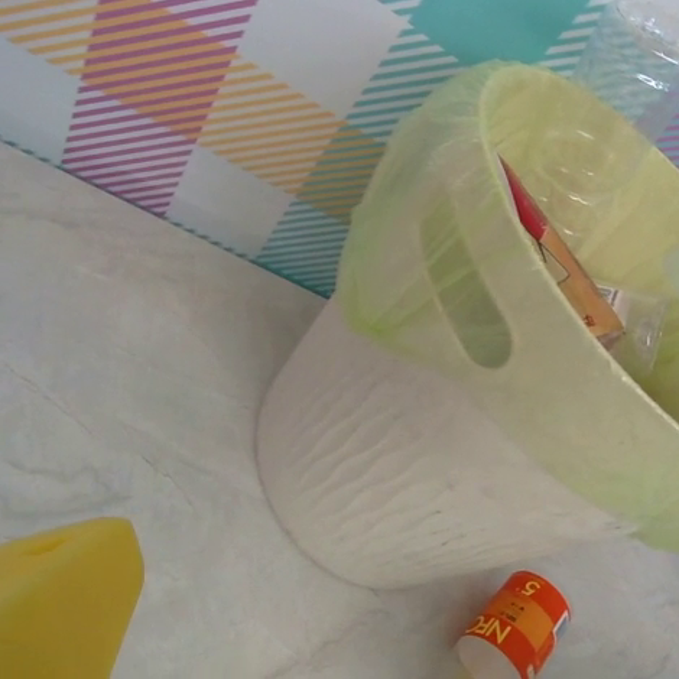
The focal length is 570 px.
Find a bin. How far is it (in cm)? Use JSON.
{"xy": [451, 429], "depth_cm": 26.4}
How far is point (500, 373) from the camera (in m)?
0.233
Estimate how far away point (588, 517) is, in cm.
26.6
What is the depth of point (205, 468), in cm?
40.1
